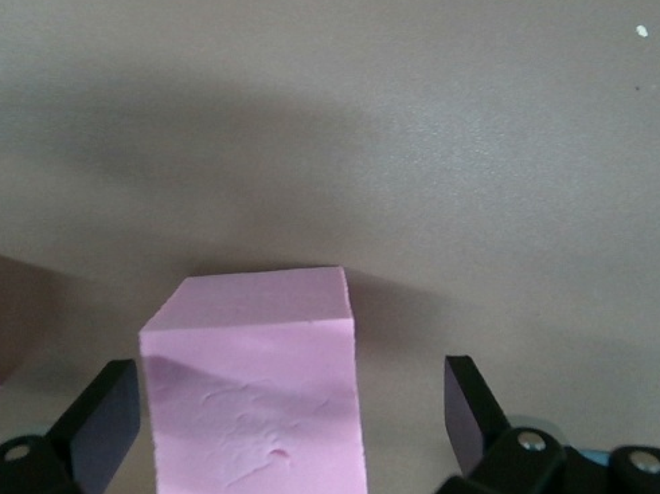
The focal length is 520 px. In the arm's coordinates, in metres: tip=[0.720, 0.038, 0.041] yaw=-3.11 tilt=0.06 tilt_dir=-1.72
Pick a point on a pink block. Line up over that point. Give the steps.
Pink block: pixel (254, 392)
Going straight down, the gripper lands at: (291, 367)
Gap right in the image ≈ -0.010 m
Gap up in the image ≈ 0.000 m
Image right, in the arm's axes = (cos(yaw), sin(yaw)) = (cos(-3.11), sin(-3.11)) = (-1.000, -0.032)
Image up, in the arm's axes = (-sin(yaw), cos(yaw)) = (0.032, -1.000)
Move = gap right * image right + gap up * image up = -0.010 * (-1.000, -0.032) + 0.000 * (0.032, -1.000) = (0.010, 0.000) m
Target = tip + move = (0.720, 0.038) + (0.010, 0.000) = (0.730, 0.038) m
Length of the move = sqrt(0.010^2 + 0.000^2) = 0.010 m
Lined up before moving (within 0.02 m)? 0.010 < 0.02, so yes
